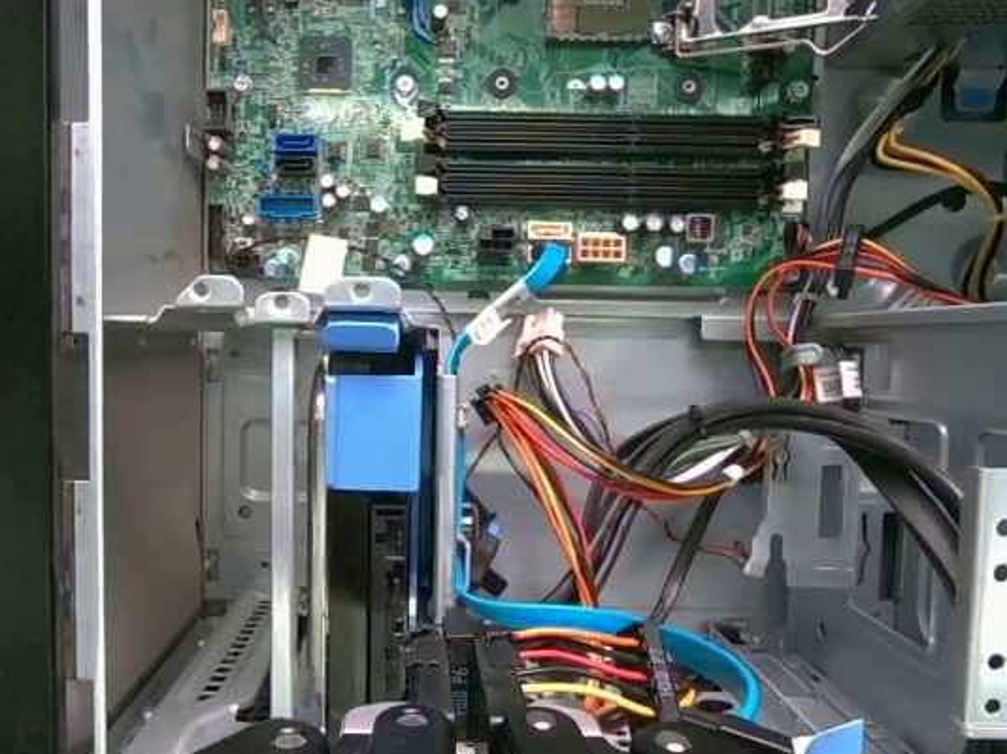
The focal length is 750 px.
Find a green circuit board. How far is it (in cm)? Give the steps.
Position in the image: (312, 53)
Edge pixels: (232, 104), (811, 104)
Span in pixels = 811 - 232 = 579 px
Actual span ≈ 23.4 cm
Distance = focal length × actual span / span in pixels = 750 × 23.4 / 579 = 30.3 cm
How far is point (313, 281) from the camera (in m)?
0.252
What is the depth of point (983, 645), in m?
0.163
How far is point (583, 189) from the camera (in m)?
0.298
